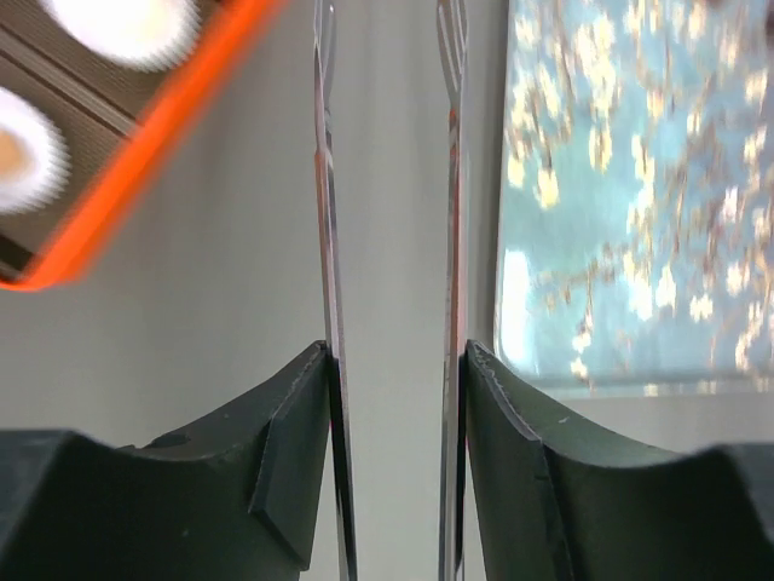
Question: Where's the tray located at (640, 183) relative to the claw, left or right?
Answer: right

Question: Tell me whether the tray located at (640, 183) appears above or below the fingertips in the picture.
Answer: above

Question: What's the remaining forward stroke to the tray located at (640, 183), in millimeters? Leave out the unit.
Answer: 229

